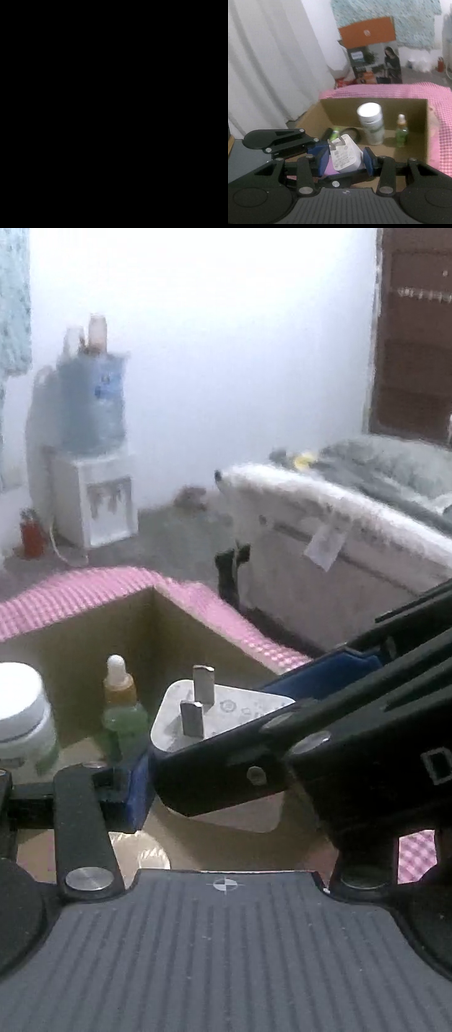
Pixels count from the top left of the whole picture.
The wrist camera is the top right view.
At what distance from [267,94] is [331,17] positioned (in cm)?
123.9

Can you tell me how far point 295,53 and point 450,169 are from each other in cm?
155.2

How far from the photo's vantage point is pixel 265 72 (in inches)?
44.18

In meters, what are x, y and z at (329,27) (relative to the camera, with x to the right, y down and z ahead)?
(-0.140, -1.042, 1.460)

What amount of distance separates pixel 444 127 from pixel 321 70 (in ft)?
4.688

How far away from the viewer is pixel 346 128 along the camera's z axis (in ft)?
1.414

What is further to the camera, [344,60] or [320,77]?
[344,60]

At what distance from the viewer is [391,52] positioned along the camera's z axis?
101.5cm

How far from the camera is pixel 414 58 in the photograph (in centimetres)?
149.4

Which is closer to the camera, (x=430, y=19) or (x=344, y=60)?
(x=430, y=19)

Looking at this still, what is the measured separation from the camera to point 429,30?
1.167 meters

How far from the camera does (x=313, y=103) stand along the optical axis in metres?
1.604

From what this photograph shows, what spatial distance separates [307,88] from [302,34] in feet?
2.013

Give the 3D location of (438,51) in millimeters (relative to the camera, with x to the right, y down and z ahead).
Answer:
(1201, -778, 1272)

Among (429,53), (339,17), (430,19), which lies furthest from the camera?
(339,17)

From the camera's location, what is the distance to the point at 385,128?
381 mm

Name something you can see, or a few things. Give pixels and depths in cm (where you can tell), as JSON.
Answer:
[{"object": "small green dropper bottle", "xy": [401, 134], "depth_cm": 29.5}, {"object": "white-lidded jar", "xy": [371, 125], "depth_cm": 30.9}, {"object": "open cardboard box", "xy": [425, 121]}]

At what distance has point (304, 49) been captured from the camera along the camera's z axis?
1.406m
